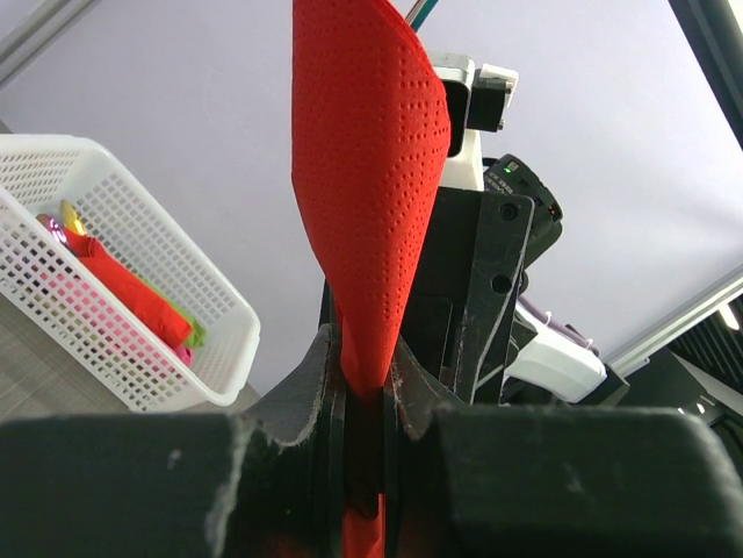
[request] How far laterally do the gripper fingers have to travel to be aligned with the napkin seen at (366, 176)?
[reply] 0.002 m right.
